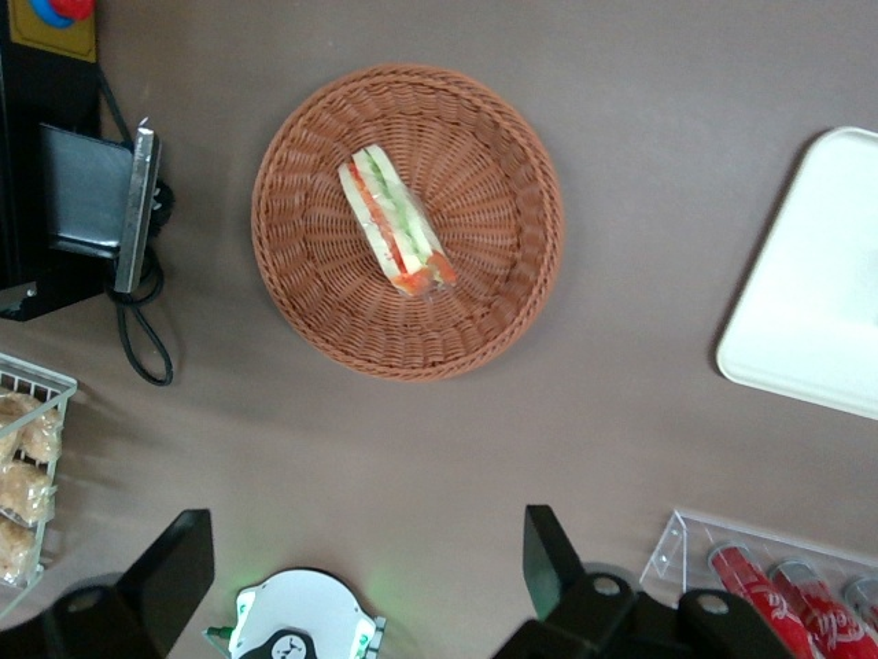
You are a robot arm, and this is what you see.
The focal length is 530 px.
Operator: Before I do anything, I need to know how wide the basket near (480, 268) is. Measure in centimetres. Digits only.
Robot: 29.0
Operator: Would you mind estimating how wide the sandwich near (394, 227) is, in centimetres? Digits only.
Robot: 5.2
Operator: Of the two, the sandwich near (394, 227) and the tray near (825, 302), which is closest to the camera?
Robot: sandwich
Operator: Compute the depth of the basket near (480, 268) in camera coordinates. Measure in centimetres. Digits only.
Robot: 54.6
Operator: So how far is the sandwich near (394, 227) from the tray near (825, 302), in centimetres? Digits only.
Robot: 45.5
